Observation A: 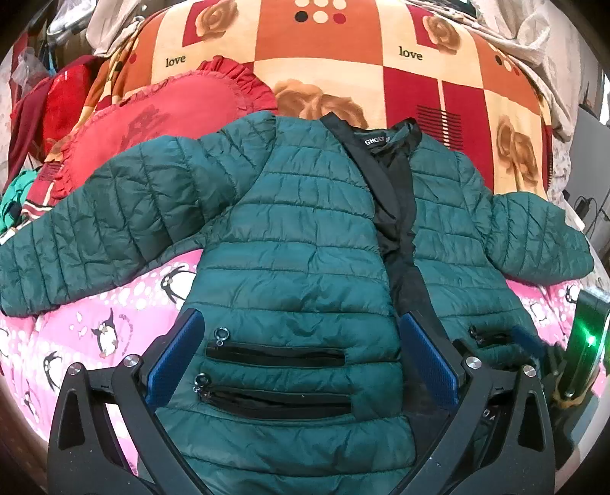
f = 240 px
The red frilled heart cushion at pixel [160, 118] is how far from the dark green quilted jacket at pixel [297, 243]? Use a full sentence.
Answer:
In the real scene, the dark green quilted jacket at pixel [297, 243] and the red frilled heart cushion at pixel [160, 118] are separated by 31.0 centimeters, point to point.
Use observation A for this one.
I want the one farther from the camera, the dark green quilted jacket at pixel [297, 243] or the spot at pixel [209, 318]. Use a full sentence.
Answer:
Looking at the dark green quilted jacket at pixel [297, 243] and the spot at pixel [209, 318], the one further back is the dark green quilted jacket at pixel [297, 243].
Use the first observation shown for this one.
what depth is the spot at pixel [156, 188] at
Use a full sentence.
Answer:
Measured from the camera, the spot at pixel [156, 188] is 22.8 centimeters away.
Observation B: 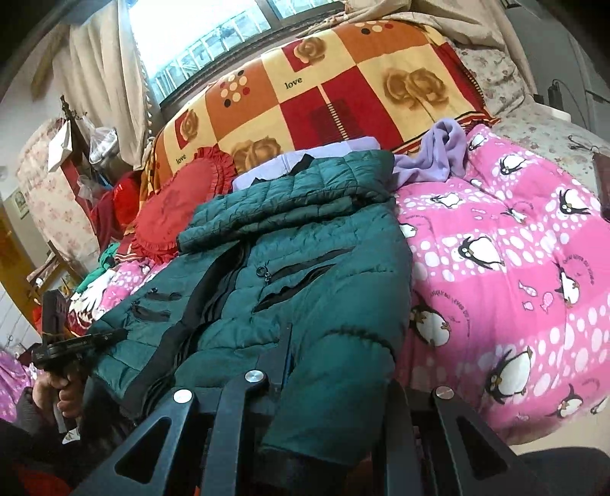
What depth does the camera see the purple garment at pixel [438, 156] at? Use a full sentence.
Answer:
Relative to the camera, the purple garment at pixel [438, 156] sits at a depth of 39.5 centimeters.
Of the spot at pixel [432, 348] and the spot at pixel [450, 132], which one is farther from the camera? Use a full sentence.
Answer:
Ranking the spot at pixel [450, 132] and the spot at pixel [432, 348] by depth, the farther comes out as the spot at pixel [450, 132].
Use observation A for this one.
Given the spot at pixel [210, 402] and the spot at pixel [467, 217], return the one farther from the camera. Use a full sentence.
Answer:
In terms of distance to the camera, between the spot at pixel [210, 402] and the spot at pixel [467, 217] the larger belongs to the spot at pixel [467, 217].
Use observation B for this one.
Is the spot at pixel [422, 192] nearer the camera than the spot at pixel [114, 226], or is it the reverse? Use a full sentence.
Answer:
The spot at pixel [422, 192] and the spot at pixel [114, 226] differ in depth, and the closer of them is the spot at pixel [422, 192].
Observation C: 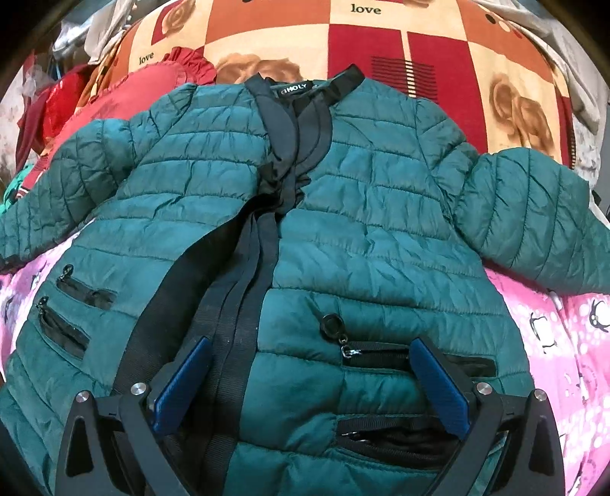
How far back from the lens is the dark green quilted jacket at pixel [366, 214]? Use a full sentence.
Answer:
The distance between the lens and the dark green quilted jacket at pixel [366, 214] is 21.0 centimeters.
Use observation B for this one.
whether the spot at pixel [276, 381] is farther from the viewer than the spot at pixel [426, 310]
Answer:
no
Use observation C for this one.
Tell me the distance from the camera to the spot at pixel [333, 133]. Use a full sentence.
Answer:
Relative to the camera, the spot at pixel [333, 133] sits at a depth of 24.0 centimeters.
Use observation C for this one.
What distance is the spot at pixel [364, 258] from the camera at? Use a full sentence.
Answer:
The estimated depth of the spot at pixel [364, 258] from the camera is 16.1 centimeters.
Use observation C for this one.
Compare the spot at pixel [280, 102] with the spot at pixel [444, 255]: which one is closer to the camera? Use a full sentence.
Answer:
Measured from the camera, the closer of the spot at pixel [280, 102] and the spot at pixel [444, 255] is the spot at pixel [444, 255].
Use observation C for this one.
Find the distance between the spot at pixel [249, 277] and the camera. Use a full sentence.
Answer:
As far as I can tell, the spot at pixel [249, 277] is 14.2 centimeters from the camera.
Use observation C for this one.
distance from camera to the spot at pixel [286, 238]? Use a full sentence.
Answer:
The spot at pixel [286, 238] has a depth from the camera of 17.2 centimeters.
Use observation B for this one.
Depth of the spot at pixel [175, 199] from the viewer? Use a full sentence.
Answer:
In camera coordinates, the spot at pixel [175, 199] has a depth of 64.6 centimeters.
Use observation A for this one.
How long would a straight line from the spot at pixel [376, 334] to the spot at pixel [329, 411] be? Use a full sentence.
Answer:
The distance of the spot at pixel [376, 334] from the spot at pixel [329, 411] is about 8.0 centimeters.
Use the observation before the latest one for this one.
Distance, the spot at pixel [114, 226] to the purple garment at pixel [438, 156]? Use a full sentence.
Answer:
A straight line from the spot at pixel [114, 226] to the purple garment at pixel [438, 156] would be 117.1 centimeters long.
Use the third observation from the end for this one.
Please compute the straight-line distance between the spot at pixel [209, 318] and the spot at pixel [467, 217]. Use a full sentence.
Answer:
The straight-line distance between the spot at pixel [209, 318] and the spot at pixel [467, 217] is 39.5 centimeters.
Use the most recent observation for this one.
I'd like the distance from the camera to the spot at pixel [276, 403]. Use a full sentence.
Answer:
Along the camera's viewing axis, the spot at pixel [276, 403] is 9.3 centimeters out.
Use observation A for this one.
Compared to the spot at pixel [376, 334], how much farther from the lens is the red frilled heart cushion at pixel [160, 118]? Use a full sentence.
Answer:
Subtracting the depth of the spot at pixel [376, 334] from that of the red frilled heart cushion at pixel [160, 118] gives 10.3 centimeters.
